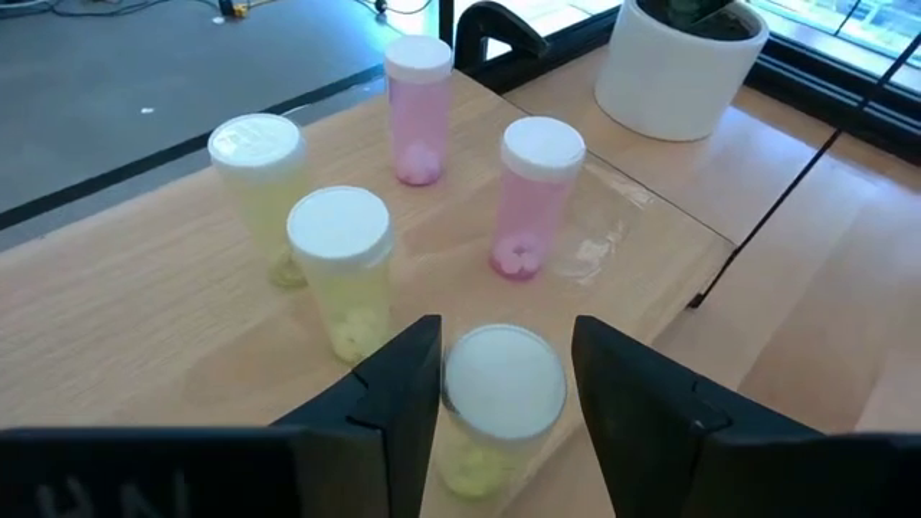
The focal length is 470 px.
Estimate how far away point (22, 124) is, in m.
1.66
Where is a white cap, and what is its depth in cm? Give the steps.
Location: (541, 143)
Edge pixels: (501, 148), (584, 148)
Size in pixels = 584 - 501 = 83 px
Physical size ≈ 2.7 cm
Distance from the camera = focal length × physical size / size in pixels = 470 × 2.7 / 83 = 15.3 cm
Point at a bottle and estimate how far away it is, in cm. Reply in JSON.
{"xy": [418, 55], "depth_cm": 17.8}
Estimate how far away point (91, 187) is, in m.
1.51
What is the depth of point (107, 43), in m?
2.04
